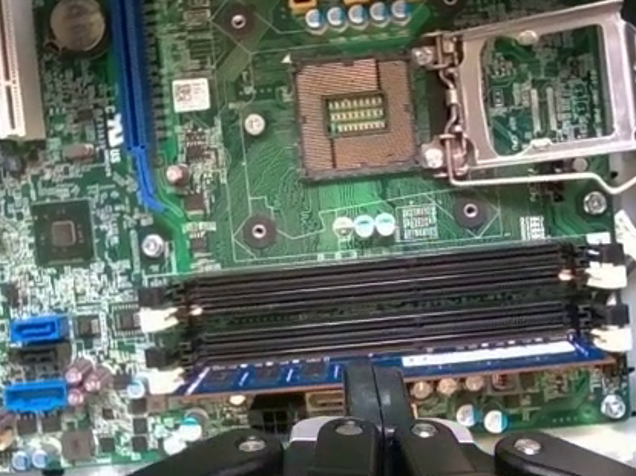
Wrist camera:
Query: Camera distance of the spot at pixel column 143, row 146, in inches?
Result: around 8.2in
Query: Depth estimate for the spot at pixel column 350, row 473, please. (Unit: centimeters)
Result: around 9.8cm
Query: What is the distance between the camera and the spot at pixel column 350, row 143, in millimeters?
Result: around 212mm
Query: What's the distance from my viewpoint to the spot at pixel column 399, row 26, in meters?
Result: around 0.208m
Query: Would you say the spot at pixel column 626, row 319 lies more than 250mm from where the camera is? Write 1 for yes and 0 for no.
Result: 0
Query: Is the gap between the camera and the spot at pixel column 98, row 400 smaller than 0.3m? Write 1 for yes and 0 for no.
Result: 1
